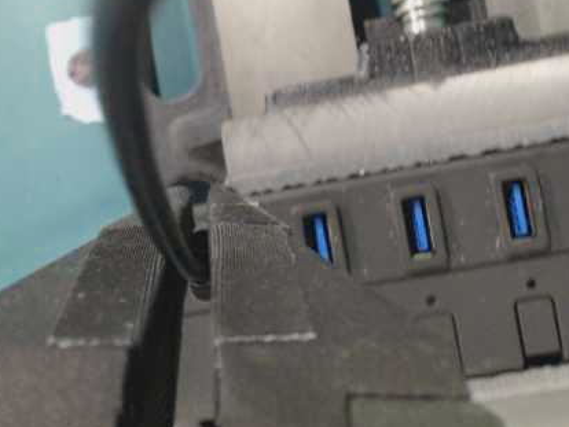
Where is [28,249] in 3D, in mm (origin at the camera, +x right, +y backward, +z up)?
(-68, -232, -9)

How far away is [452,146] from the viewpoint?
169mm

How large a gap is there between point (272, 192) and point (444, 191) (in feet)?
0.105

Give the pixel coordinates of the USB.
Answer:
[193, 265]

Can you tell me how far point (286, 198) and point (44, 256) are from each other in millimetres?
91

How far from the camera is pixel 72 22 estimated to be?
230 millimetres

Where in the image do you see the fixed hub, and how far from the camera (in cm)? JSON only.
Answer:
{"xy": [506, 273], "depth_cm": 16.9}

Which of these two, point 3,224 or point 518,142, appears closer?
point 518,142

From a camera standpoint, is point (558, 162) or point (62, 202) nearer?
point (558, 162)

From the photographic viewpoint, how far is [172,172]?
0.194m

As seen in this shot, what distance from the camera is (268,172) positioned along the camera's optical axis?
16.9 cm

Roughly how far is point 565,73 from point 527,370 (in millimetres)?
56

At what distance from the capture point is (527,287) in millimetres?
169

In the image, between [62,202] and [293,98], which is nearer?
[293,98]

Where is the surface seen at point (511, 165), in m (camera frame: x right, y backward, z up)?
(0.042, -0.169, 0.009)

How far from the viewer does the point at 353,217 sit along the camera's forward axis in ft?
0.553

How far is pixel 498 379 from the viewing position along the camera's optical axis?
6.69 inches

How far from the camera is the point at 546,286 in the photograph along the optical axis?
0.169 m

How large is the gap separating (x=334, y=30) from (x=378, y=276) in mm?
54
